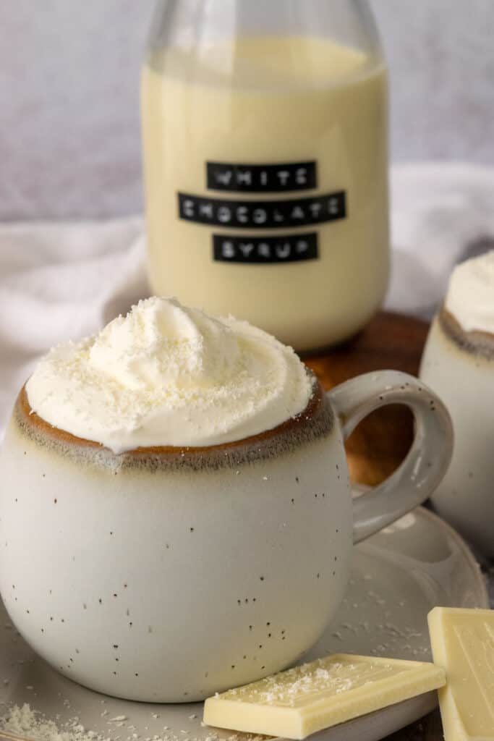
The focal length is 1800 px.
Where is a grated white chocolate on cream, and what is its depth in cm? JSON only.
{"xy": [171, 379], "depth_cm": 48.3}
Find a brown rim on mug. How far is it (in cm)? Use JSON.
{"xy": [184, 454], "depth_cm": 47.1}
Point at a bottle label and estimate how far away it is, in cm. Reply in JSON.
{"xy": [263, 212], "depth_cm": 66.6}
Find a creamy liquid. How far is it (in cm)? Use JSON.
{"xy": [260, 132], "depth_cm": 65.9}
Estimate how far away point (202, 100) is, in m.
0.663
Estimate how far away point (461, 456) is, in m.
0.574
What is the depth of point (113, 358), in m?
0.491
